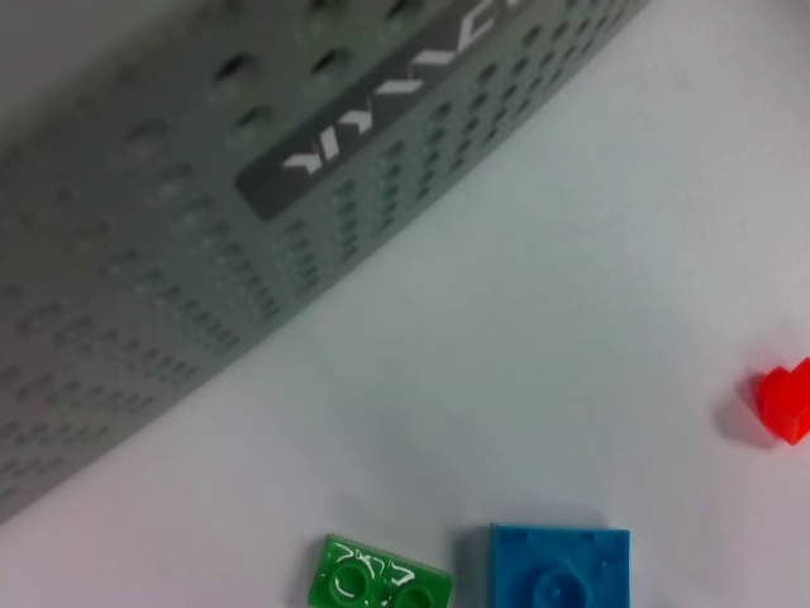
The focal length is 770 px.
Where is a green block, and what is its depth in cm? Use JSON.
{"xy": [381, 583], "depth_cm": 17.9}
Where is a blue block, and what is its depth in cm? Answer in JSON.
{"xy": [556, 569], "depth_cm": 18.2}
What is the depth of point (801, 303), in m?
0.205
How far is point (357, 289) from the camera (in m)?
0.199
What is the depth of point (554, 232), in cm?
20.4
